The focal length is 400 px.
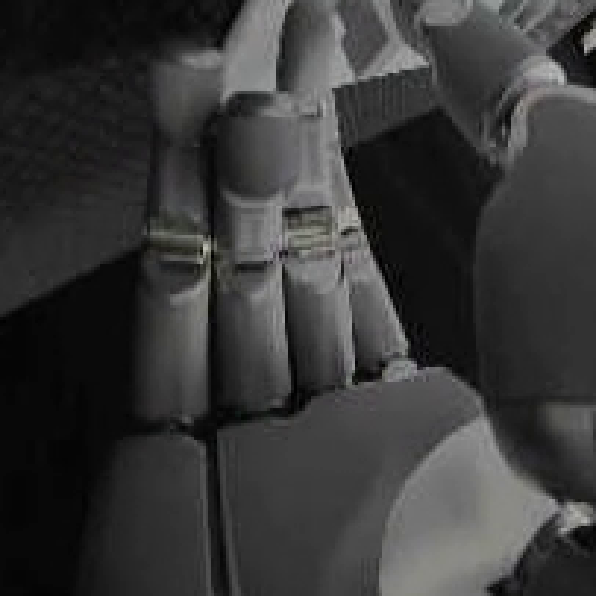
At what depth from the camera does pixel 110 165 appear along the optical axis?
15.8 cm

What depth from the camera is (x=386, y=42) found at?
0.383ft

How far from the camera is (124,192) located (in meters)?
0.186

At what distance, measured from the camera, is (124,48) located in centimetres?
10.4

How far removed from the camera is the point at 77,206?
0.563 feet

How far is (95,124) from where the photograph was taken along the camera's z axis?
0.128 metres

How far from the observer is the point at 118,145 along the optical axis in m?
0.148

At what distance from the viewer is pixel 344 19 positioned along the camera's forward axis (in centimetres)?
12.4

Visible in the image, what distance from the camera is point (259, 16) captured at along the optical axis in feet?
0.373
